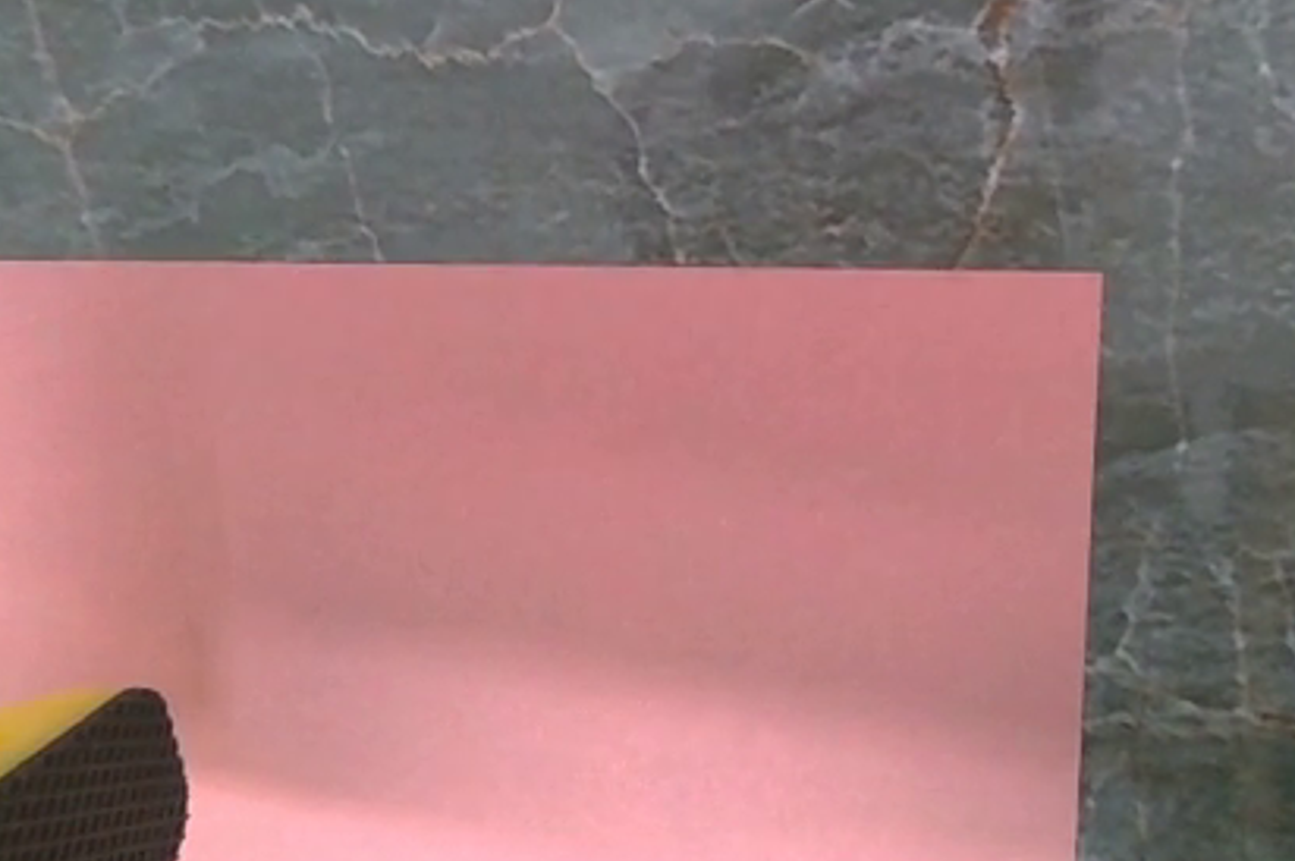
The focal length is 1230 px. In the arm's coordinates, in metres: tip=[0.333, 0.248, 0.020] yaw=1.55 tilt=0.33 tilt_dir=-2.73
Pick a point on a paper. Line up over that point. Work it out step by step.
Paper: pixel (422, 579)
Spot straight below the gripper: (763, 724)
Error right in the picture: about -0.027 m
Error up in the picture: about 0.010 m
Picture right, in the arm's axes = (cos(yaw), sin(yaw)) = (cos(1.55), sin(1.55)) = (0.021, 1.000)
Picture up, in the arm's axes = (-sin(yaw), cos(yaw)) = (-1.000, 0.021)
Move = error right * picture right + error up * picture up = -0.027 * (0.021, 1.000) + 0.010 * (-1.000, 0.021) = (-0.011, -0.027) m
New position = tip + move = (0.333, 0.248) + (-0.011, -0.027) = (0.322, 0.221) m
Length of the move = sqrt((-0.011)^2 + (-0.027)^2) = 0.029 m
Lined up to begin with (within 0.02 m)? 0.029 >= 0.02, so no
